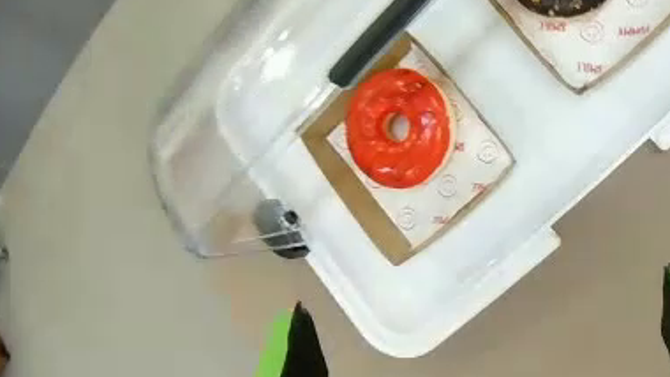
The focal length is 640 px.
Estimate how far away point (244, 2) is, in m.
0.398
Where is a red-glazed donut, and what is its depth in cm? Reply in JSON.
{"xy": [399, 92], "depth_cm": 49.3}
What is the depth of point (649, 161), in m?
0.456
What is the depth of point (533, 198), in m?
0.481
